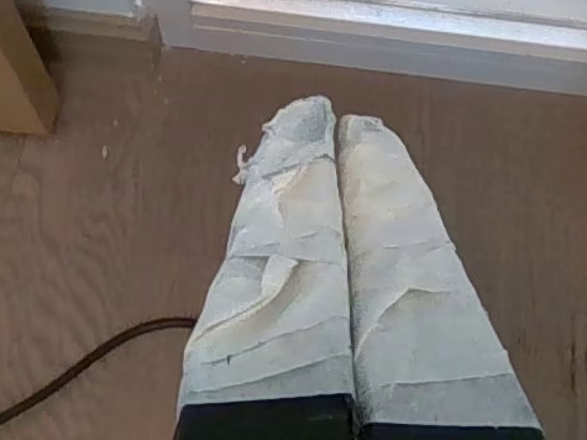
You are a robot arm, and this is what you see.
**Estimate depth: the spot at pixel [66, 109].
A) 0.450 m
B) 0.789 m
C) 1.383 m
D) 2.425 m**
B)

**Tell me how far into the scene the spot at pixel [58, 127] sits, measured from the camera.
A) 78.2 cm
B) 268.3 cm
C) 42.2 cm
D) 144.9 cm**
A)

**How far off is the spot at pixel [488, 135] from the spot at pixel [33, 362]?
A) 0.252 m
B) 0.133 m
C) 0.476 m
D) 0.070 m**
C)

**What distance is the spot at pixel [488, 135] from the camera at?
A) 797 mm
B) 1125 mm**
A)

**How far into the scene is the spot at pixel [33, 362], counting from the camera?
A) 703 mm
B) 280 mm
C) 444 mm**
A)

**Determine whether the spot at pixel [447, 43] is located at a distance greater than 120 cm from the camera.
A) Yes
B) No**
B)

